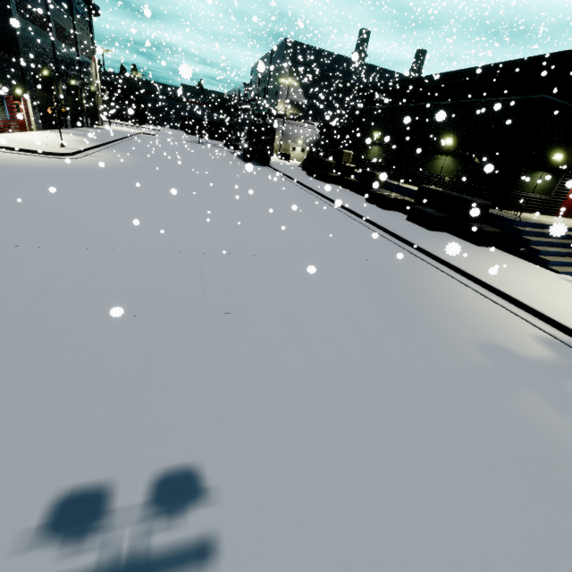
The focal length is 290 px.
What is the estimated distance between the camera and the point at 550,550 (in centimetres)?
283

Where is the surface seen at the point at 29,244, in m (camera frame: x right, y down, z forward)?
(-6.05, -0.98, 6.73)

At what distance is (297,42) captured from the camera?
39906mm

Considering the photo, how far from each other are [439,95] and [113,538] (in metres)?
36.3

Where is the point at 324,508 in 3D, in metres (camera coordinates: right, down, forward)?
(0.38, 2.20, 2.83)

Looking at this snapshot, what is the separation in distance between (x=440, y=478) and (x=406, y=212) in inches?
647

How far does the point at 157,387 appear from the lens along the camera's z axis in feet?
12.4

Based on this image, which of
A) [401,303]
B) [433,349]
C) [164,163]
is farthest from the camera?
[164,163]

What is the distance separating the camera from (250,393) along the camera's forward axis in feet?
12.9

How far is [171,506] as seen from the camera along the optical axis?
2.64 meters

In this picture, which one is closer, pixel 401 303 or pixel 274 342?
pixel 274 342

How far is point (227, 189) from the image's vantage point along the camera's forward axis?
16.8 meters

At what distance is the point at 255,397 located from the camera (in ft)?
12.8

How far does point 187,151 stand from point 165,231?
2850cm

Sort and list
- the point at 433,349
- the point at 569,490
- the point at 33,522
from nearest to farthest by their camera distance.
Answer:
the point at 33,522
the point at 569,490
the point at 433,349

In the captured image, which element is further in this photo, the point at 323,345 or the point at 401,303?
the point at 401,303

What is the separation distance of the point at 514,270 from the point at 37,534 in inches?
534

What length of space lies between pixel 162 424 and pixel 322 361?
8.25 ft

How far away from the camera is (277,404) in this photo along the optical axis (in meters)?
3.84

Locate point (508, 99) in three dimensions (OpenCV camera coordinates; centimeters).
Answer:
(1112, -929, 1427)

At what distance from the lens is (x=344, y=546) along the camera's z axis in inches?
102

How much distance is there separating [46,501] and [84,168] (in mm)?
17539
